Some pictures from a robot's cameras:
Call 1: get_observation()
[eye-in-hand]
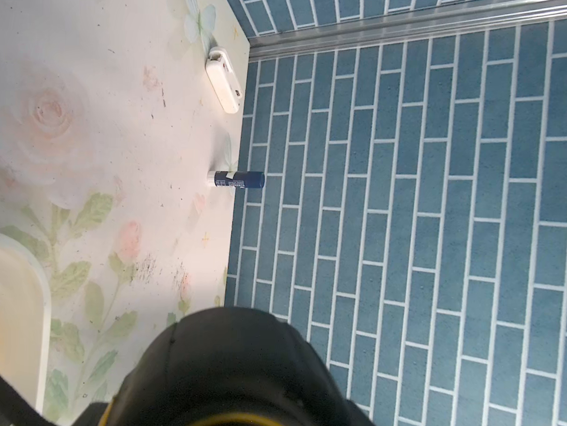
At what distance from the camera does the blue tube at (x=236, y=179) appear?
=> 53.0 cm
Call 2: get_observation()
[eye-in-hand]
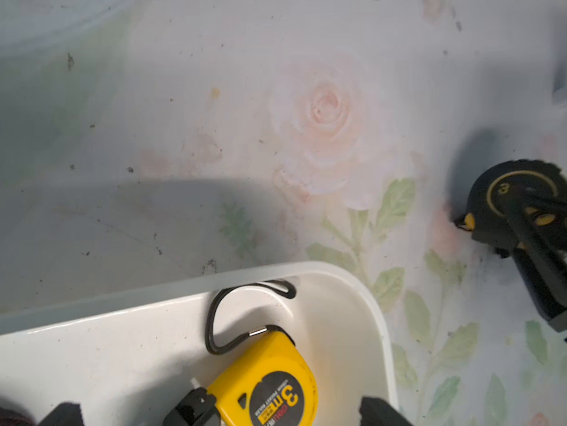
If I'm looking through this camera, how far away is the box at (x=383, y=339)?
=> 17.3 cm
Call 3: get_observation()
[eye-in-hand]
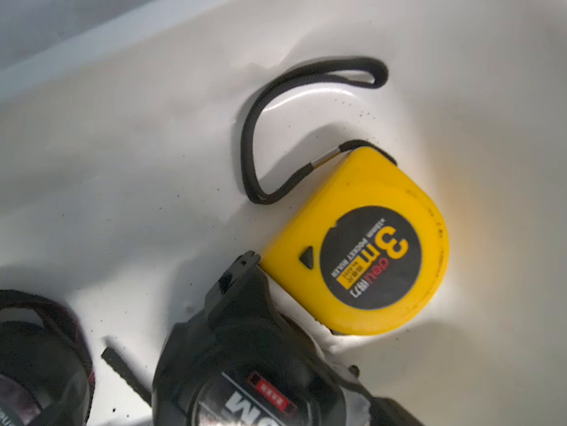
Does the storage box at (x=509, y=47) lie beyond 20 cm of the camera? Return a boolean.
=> False
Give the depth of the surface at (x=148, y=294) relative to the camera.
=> 12.9 cm
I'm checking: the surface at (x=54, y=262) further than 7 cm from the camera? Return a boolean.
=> True
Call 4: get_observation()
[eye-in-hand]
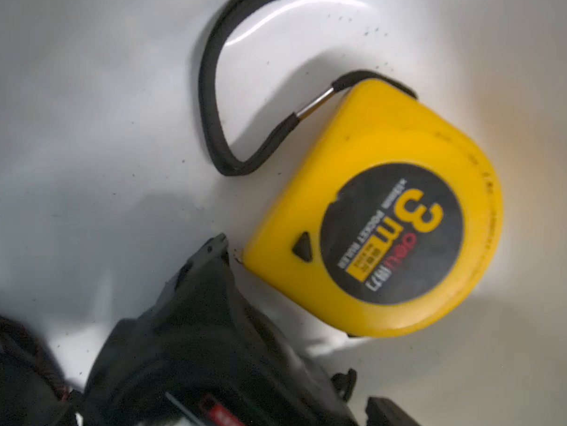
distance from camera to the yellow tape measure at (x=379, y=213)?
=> 8.4 cm
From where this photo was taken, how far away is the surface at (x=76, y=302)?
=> 10.1 cm
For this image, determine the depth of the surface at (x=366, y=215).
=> 8.4 cm
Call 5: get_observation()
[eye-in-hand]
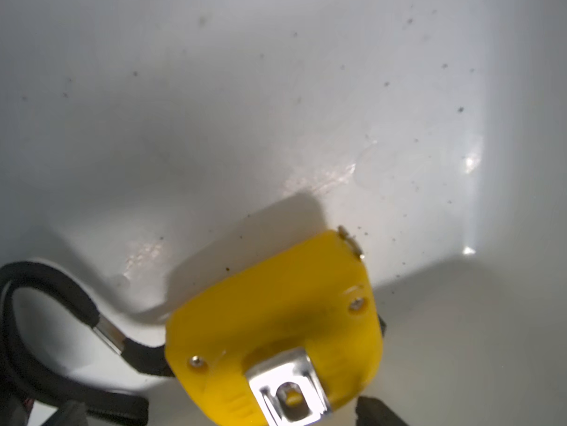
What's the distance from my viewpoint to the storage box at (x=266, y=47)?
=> 6.8 cm
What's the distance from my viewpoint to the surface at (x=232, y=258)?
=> 9.0 cm
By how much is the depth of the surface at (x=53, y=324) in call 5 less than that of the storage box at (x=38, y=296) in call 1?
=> 9.3 cm
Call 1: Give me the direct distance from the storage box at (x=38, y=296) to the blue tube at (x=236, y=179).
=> 37.9 cm
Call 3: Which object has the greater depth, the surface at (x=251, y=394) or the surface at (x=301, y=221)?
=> The surface at (x=301, y=221)
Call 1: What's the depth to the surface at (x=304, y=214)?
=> 67.9 cm
